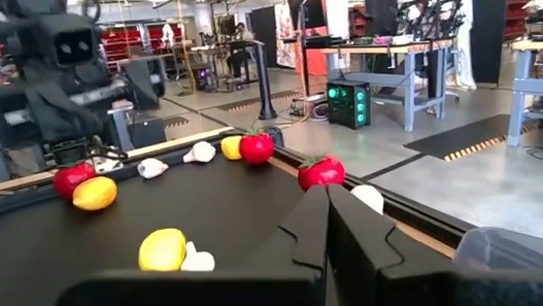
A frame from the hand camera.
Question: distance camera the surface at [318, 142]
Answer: around 329.0cm

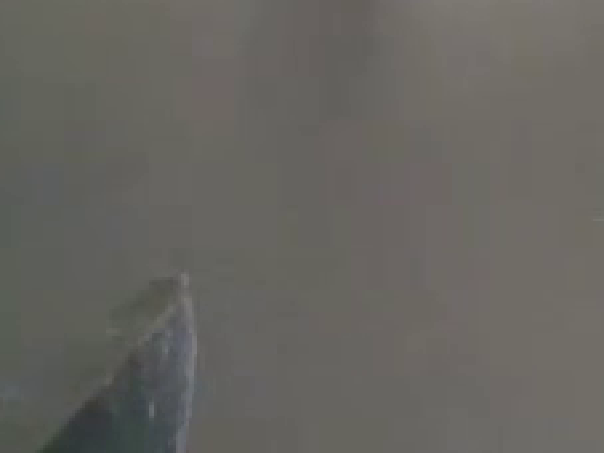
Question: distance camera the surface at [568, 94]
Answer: around 33.2cm

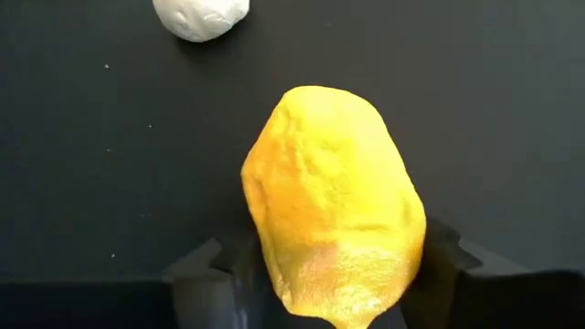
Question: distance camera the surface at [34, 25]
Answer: around 12.5cm

